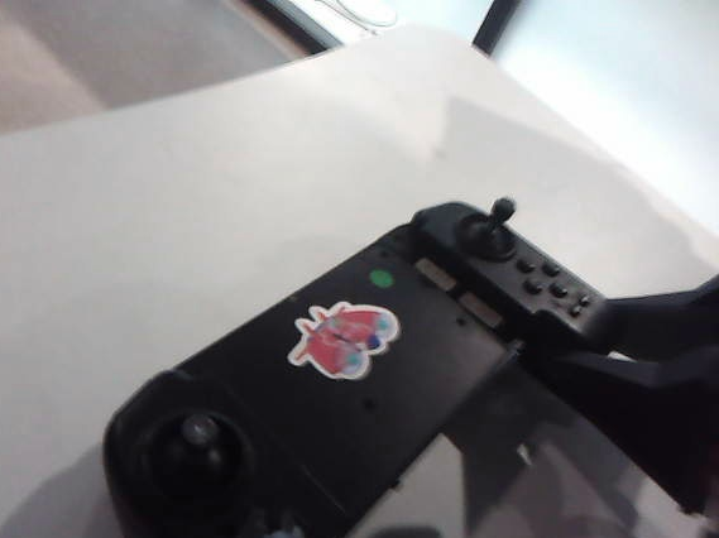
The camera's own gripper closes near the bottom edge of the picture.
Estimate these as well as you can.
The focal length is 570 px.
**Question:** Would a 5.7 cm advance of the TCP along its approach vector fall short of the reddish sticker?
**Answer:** Yes.

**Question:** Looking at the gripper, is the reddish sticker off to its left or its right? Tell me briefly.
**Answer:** Right!

